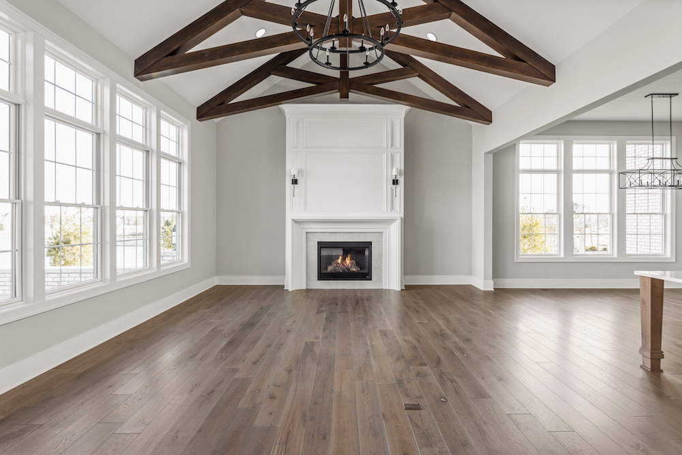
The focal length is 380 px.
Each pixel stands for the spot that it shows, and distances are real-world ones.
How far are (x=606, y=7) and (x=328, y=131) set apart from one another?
164 inches

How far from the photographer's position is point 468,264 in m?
7.20

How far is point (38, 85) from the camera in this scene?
296 cm

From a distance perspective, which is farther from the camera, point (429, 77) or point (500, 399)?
point (429, 77)

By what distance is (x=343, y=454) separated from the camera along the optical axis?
192cm

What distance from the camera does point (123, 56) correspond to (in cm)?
415

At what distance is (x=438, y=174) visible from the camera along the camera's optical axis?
7.15 metres

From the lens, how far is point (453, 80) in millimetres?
6039

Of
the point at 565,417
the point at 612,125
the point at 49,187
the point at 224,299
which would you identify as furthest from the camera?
the point at 612,125

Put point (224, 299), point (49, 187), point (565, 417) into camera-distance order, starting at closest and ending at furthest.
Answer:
point (565, 417) < point (49, 187) < point (224, 299)

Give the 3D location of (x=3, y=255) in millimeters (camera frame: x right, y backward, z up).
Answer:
(-2472, -2779, -205)

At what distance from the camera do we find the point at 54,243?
10.8 ft

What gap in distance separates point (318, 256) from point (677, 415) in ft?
16.7

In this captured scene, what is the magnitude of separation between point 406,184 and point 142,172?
4409mm

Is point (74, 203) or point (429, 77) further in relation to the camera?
point (429, 77)

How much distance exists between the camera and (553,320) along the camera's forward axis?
15.2 feet

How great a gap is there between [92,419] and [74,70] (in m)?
3.07

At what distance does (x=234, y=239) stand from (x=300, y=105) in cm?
272

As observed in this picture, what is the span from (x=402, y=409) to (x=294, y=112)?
536cm

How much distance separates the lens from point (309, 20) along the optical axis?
4.32 m

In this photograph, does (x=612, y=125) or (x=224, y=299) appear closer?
(x=224, y=299)

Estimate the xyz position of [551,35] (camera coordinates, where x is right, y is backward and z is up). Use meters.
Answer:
(2.24, -4.04, 2.04)

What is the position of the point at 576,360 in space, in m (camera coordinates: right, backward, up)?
(2.03, -3.28, -1.15)
